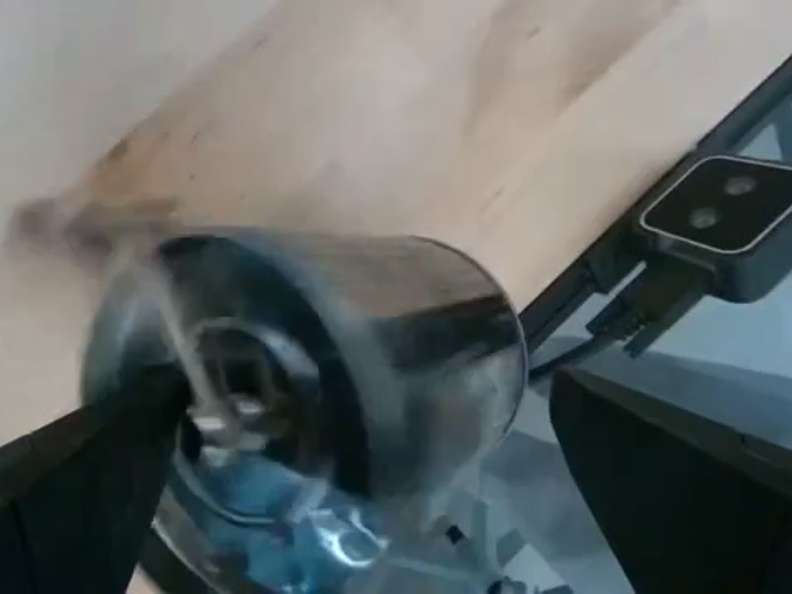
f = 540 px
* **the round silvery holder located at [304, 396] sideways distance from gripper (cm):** left by 1.4
